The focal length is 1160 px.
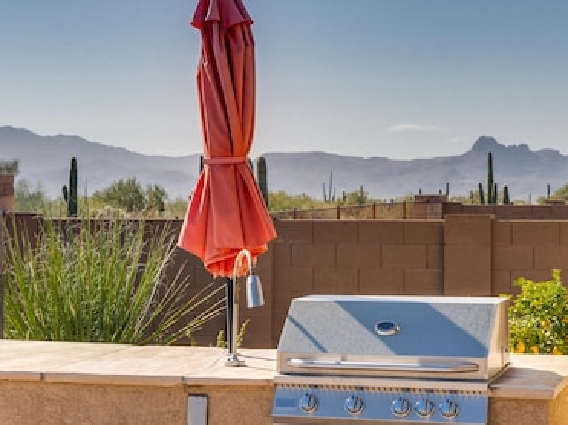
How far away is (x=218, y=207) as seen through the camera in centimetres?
482

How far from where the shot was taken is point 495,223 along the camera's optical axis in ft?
30.7

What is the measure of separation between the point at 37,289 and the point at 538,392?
419 cm

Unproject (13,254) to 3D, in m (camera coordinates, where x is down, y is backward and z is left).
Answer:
(0.27, -7.57, 1.76)

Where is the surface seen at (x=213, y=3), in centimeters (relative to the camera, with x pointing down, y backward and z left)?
(-87, -480, 29)

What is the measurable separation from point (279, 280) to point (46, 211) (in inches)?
104

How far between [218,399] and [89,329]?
3.12m

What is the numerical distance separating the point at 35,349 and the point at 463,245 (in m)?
4.86

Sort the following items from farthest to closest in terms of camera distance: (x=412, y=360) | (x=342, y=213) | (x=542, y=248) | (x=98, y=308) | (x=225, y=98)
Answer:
1. (x=342, y=213)
2. (x=542, y=248)
3. (x=98, y=308)
4. (x=225, y=98)
5. (x=412, y=360)

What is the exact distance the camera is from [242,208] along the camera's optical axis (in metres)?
4.86

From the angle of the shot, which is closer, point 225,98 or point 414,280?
point 225,98

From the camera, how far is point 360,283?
973 centimetres

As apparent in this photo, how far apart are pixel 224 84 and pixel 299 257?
5148mm

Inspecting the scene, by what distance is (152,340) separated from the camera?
797 cm

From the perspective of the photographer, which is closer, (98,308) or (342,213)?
(98,308)

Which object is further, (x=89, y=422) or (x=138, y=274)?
(x=138, y=274)

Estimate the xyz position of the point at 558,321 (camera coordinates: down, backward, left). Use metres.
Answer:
(0.74, -7.77, -1.85)

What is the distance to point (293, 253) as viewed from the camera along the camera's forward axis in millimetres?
9874

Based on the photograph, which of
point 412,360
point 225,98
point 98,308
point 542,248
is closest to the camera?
point 412,360

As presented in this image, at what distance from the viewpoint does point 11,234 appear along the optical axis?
10.9m

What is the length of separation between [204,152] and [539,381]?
1757mm

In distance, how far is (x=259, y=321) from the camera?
985 centimetres

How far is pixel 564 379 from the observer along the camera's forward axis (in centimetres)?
414
